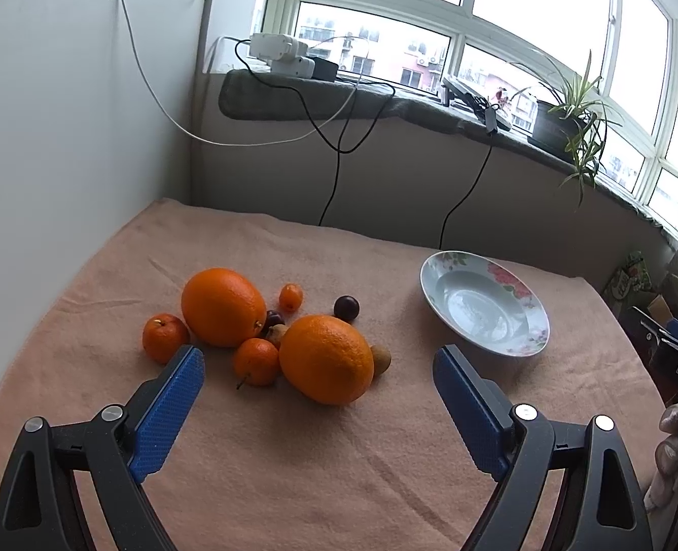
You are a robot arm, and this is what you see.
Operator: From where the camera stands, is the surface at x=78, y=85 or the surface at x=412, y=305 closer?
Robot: The surface at x=78, y=85
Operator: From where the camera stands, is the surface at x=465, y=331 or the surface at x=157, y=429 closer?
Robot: The surface at x=157, y=429
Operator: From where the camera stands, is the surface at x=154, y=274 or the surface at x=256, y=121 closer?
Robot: The surface at x=154, y=274
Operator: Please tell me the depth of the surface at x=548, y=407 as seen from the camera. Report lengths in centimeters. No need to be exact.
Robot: Approx. 25 cm
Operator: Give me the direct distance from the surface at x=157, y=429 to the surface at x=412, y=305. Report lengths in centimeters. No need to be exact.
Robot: Approx. 31 cm
